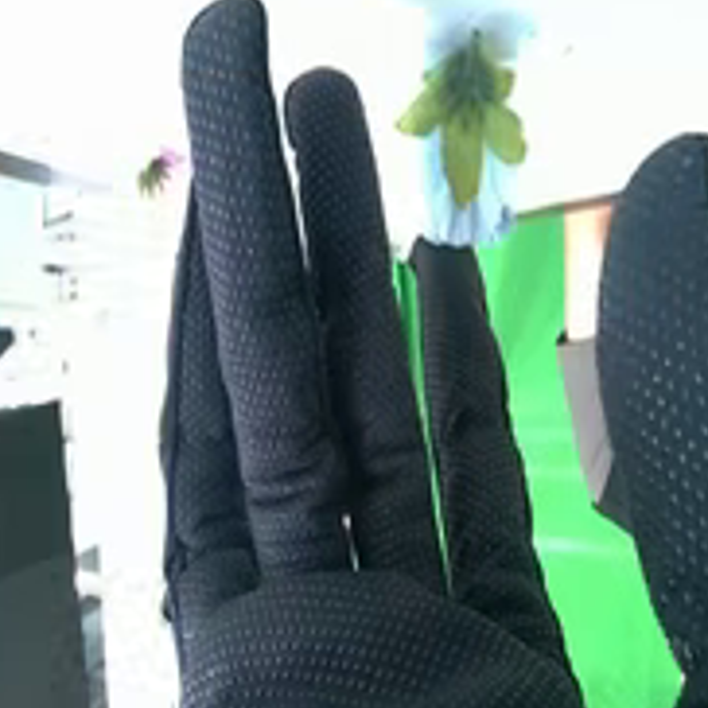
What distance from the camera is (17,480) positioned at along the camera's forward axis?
73.7 cm

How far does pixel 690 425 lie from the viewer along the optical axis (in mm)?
61

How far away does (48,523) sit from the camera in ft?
2.521

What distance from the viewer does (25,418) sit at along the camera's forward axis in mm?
752

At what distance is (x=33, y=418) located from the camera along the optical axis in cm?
76.1

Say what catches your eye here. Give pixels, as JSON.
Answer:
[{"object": "pale blue flower", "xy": [464, 110]}]

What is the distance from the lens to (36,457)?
0.762 meters

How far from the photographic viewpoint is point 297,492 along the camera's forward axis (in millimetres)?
83
